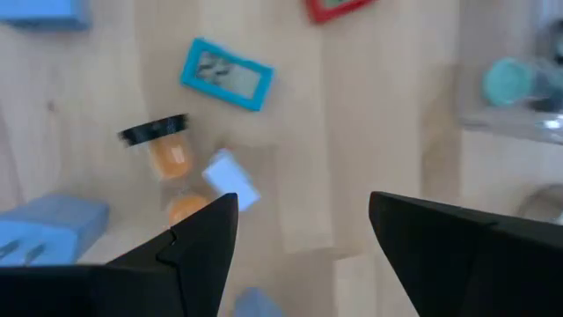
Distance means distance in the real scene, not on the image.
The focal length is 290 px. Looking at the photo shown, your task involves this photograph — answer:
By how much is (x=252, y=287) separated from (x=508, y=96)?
293 millimetres

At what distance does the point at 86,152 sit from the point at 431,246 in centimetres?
23.2

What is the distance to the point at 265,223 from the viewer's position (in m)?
0.249

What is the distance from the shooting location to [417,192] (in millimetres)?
277

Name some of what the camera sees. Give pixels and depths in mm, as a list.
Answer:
- teal block (227, 74): 214 mm
- small white block (230, 179): 176 mm

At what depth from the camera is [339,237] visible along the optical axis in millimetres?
266

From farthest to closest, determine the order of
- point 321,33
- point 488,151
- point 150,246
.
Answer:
point 488,151
point 321,33
point 150,246

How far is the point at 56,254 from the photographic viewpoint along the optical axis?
0.167 meters

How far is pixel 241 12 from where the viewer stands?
22.1 centimetres

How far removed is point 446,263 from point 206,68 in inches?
7.63

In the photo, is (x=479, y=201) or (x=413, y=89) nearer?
(x=413, y=89)

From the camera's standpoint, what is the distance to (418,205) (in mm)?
82

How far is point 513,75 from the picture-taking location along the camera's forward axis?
25.8 cm

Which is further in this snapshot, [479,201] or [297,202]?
[479,201]

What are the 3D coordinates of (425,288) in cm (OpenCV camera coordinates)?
(3.8, 3.5, 7.5)

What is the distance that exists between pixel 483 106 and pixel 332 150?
0.532ft

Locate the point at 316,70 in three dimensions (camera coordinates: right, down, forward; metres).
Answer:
(0.030, -0.073, 0.240)

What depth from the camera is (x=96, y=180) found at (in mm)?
216
